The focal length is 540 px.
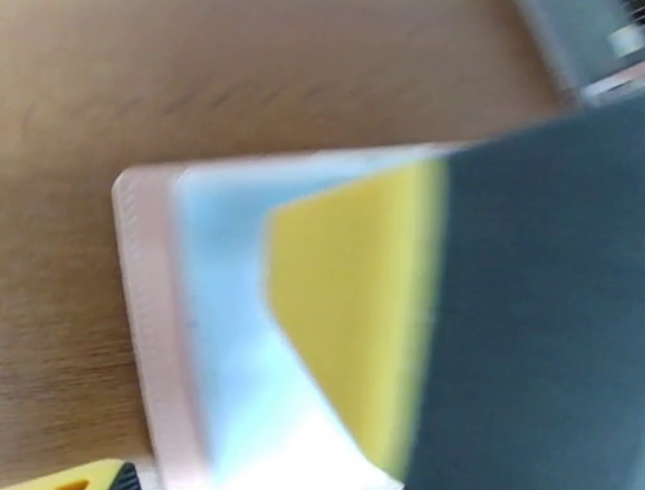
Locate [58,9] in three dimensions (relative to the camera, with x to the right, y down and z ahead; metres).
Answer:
(-0.077, -0.069, 0.134)

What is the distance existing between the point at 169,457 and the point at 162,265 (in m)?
0.054

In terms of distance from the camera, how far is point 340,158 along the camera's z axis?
16.3cm

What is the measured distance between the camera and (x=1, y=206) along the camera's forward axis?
0.415ft

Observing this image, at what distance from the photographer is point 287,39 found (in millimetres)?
160

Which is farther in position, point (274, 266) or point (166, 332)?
point (166, 332)

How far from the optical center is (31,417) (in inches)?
4.94

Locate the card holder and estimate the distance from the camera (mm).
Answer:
(175,345), 142 mm

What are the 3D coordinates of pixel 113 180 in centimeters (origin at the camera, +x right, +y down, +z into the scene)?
(-5.6, -1.7, 13.8)

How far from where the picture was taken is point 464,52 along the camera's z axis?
18.5 cm

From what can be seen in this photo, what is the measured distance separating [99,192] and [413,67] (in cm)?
10.9

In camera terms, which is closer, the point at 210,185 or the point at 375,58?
the point at 210,185

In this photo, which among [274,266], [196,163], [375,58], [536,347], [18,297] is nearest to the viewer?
[536,347]

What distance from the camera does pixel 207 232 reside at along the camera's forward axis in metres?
0.146

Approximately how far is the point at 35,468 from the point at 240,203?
96 mm

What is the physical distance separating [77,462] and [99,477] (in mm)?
62

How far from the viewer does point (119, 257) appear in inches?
5.43

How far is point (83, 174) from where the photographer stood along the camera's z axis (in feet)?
0.444
